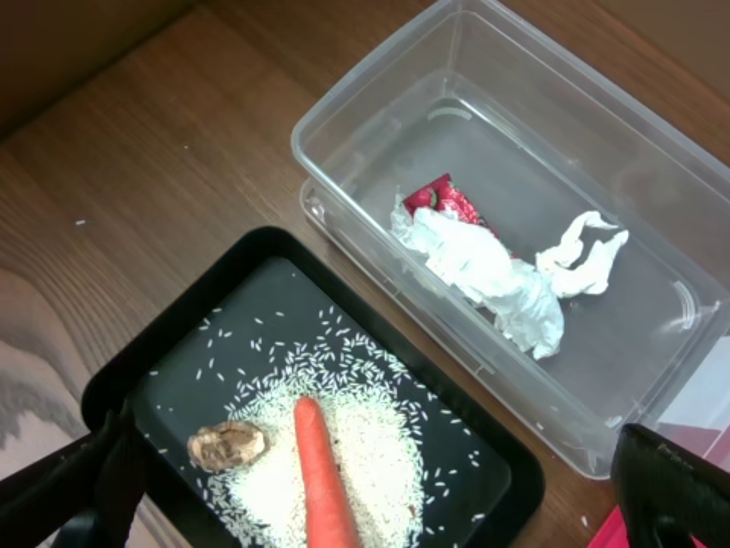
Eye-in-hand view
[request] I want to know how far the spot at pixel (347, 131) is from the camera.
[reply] 0.372 metres.
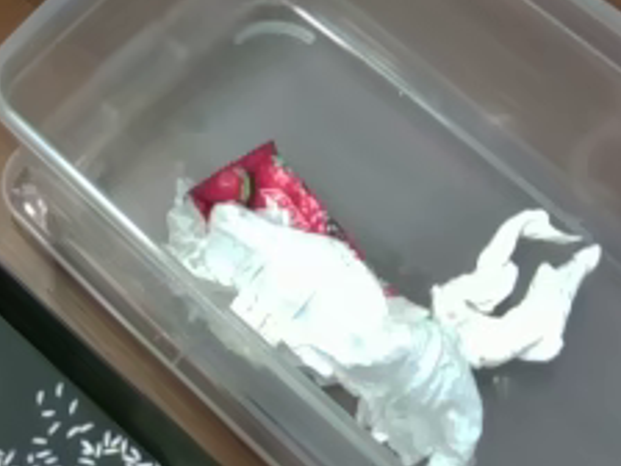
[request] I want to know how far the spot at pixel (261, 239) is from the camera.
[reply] 0.357 metres.
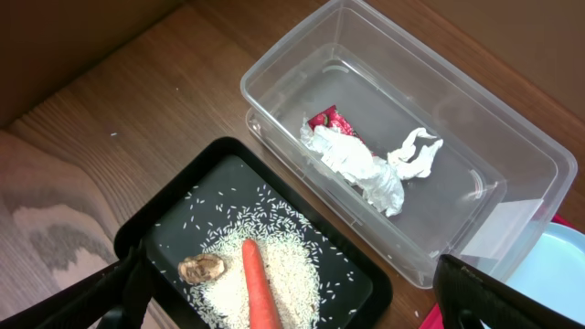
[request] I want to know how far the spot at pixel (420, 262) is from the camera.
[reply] 0.290 metres.
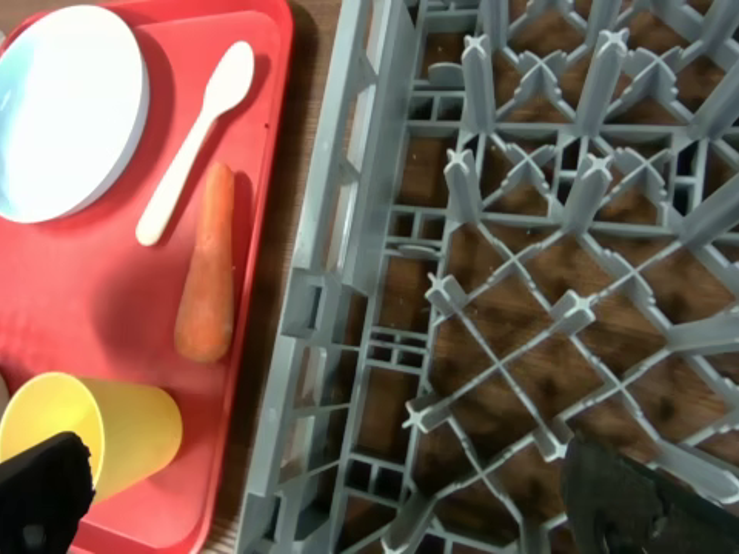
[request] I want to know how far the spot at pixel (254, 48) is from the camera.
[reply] 0.355 metres.
